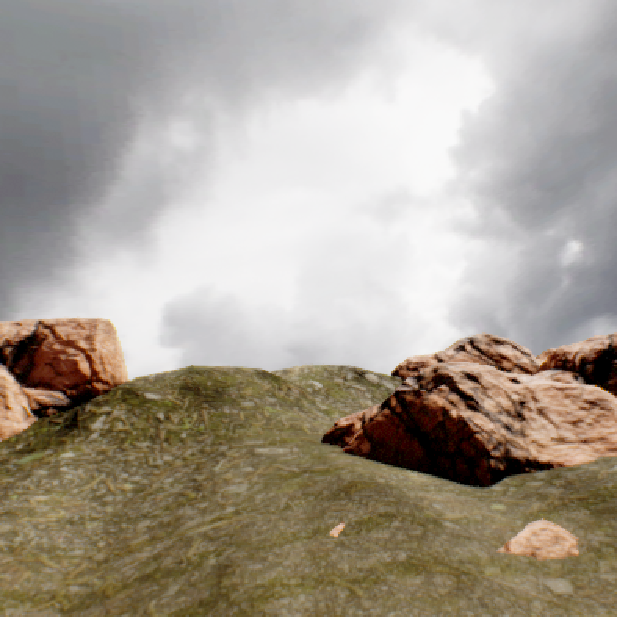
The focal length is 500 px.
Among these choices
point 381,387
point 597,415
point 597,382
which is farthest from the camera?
point 381,387

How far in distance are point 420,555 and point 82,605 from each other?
1139 cm

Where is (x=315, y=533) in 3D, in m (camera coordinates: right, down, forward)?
(0.46, 8.21, 19.11)

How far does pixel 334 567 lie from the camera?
1637cm

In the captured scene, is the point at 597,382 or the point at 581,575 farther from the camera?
the point at 597,382

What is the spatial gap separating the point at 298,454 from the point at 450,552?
14.2 meters

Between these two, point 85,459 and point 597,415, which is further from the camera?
point 85,459

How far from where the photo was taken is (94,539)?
23828mm

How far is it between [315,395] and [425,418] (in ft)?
64.4

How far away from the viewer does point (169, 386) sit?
147ft

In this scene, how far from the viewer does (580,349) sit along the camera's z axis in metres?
30.5

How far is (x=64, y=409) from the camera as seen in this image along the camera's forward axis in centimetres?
4454

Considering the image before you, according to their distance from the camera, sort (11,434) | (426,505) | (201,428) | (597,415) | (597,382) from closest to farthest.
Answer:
(426,505), (597,415), (597,382), (201,428), (11,434)

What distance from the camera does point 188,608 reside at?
53.1 ft

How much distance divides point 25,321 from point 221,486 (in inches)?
1208

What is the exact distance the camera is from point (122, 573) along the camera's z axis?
66.0 feet

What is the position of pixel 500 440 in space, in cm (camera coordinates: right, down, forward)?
(966, 661, 2418)

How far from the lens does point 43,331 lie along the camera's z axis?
48.9m

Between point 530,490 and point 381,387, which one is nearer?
point 530,490

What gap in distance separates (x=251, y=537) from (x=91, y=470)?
1634cm

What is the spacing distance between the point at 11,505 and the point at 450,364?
79.6 feet

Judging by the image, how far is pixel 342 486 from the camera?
22820mm

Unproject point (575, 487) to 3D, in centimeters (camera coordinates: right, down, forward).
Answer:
(1103, 739, 1961)
